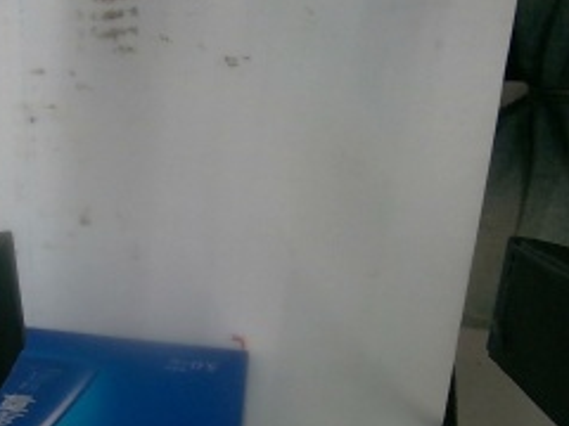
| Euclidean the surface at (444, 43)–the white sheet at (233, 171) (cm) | 14.7 |
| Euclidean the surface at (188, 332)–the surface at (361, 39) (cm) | 22.4 |
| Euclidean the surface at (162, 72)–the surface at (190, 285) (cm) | 14.3 |
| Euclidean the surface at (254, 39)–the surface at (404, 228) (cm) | 15.3 |
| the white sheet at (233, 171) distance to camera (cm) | 33.5 |
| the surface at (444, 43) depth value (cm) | 32.5 |
